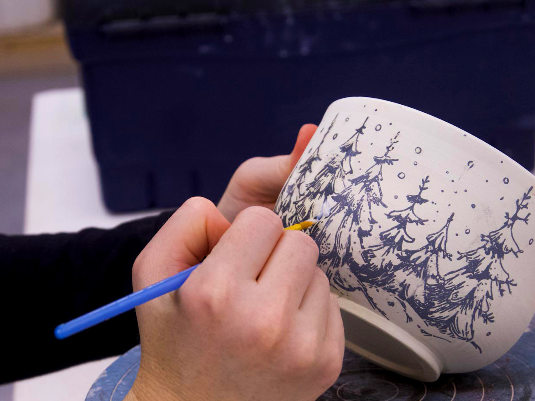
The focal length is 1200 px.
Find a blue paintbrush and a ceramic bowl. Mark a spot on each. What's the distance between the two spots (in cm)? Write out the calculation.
Blue paintbrush: at (136, 299), depth ≈ 54.3 cm
Ceramic bowl: at (423, 237), depth ≈ 58.0 cm
Difference across the image ≈ 13.8 cm
Depth difference = 58.0 − 54.3 = 3.7 cm
Distance = √(difference across the image² + depth difference²) = √(13.8² + 3.7²) = 14.3 cm
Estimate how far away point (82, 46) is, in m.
1.027
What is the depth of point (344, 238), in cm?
59.5
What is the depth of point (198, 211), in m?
0.588
